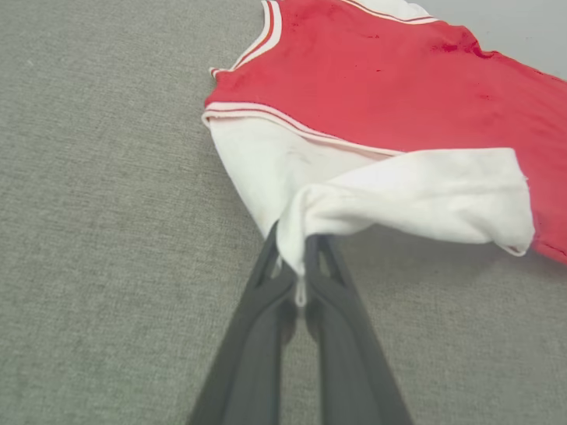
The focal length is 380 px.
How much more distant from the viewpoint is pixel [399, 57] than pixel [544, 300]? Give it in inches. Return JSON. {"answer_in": 4.8}
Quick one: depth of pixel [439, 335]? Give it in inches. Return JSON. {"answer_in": 7.1}
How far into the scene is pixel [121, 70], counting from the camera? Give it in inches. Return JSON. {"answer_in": 9.8}
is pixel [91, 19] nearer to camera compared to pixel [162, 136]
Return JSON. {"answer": false}
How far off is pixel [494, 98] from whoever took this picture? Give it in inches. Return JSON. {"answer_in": 12.4}
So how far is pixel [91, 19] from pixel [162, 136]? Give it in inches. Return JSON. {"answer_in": 5.5}
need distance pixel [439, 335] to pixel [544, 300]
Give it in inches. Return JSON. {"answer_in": 2.9}
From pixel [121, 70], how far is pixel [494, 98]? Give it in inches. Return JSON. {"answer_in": 11.7}
